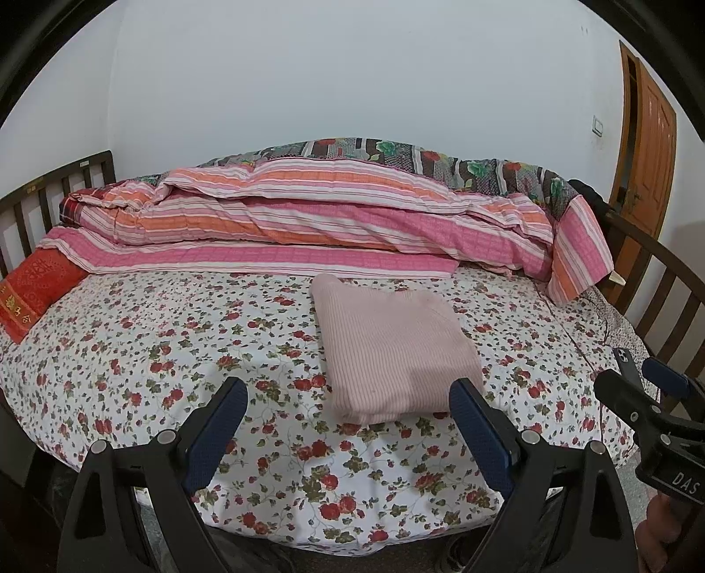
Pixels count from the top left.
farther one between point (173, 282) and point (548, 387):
Point (173, 282).
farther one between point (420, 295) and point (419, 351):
Point (420, 295).
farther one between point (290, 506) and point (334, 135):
Point (334, 135).
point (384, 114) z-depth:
66 cm.
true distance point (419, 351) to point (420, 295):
15 cm.
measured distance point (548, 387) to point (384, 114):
81 cm.
